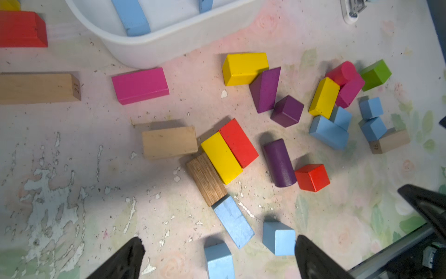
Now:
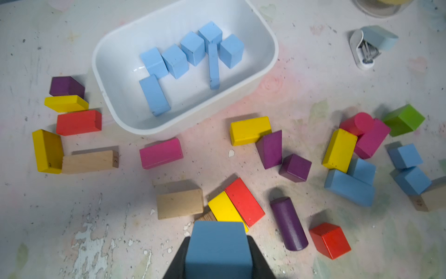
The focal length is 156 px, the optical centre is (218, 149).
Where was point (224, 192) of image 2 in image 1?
[218, 133]
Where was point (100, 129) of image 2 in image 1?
[45, 44]
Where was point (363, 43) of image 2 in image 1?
out of view
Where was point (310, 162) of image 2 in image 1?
[303, 105]
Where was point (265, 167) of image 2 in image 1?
[258, 111]
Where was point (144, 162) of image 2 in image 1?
[119, 94]
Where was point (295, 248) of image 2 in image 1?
[285, 185]
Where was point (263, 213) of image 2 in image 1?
[257, 155]
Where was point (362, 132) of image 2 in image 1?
[345, 81]
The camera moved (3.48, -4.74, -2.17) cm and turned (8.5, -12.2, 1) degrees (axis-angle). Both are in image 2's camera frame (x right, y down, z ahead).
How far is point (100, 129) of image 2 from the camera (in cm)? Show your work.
In image 1: (45, 44)
Lens distortion: small, but non-square pixels can throw off triangulation
Estimated depth ≈ 25.2 cm
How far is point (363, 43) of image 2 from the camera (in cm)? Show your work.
In image 1: out of view, so can't triangulate
Estimated depth ≈ 28.1 cm
